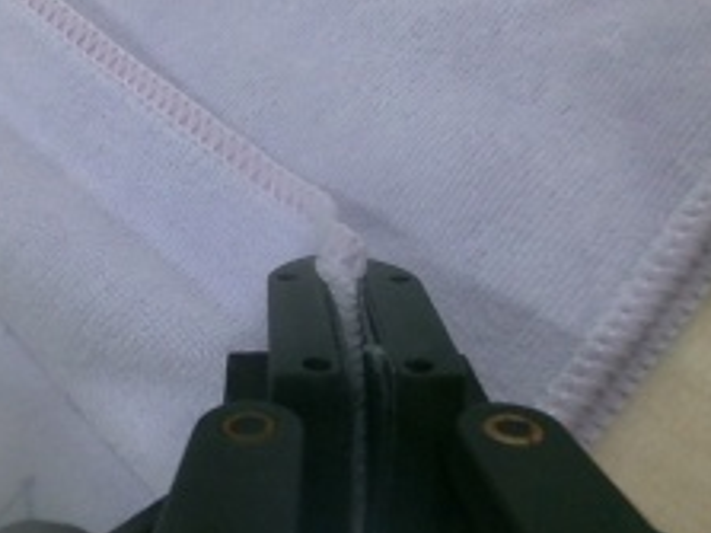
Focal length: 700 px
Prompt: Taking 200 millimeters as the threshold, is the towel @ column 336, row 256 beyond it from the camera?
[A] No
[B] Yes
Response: A

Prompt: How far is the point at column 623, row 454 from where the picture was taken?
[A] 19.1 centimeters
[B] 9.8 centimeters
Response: B

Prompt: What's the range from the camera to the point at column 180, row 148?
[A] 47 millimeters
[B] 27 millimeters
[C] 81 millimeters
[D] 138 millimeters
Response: D

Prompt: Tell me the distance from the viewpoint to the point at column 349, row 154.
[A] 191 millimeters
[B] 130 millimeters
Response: B

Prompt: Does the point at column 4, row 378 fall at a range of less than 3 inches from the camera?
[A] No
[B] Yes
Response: A

